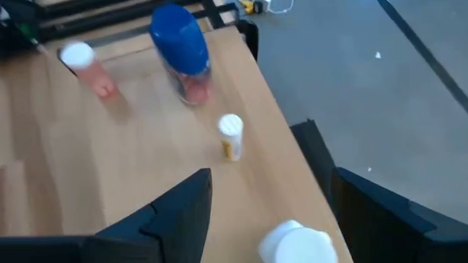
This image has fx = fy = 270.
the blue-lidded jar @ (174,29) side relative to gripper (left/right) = Left.
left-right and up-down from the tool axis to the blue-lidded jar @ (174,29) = Left by 71 mm / up by 55 mm.
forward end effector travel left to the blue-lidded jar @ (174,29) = 140 mm.
